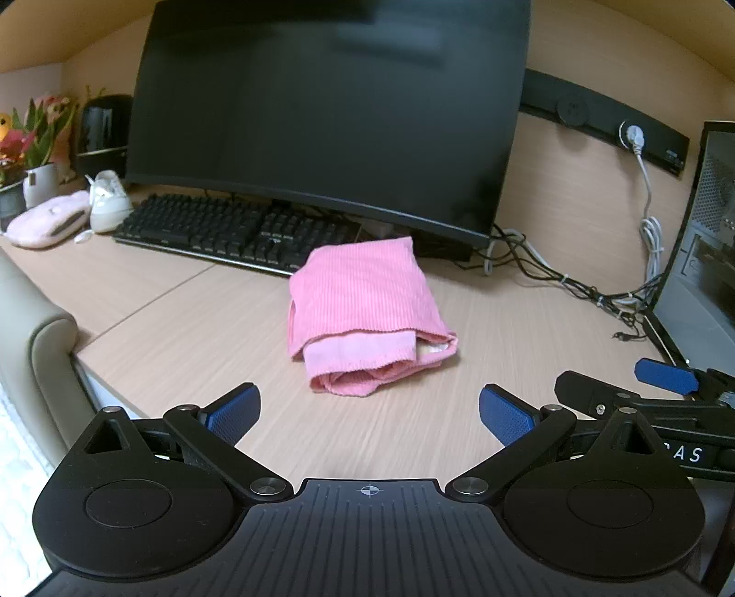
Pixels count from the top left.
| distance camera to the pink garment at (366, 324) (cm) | 31.5 |
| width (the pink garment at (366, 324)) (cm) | 15.5 |
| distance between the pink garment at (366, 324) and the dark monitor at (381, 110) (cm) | 28.9 |
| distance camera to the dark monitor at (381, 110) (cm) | 40.5 |
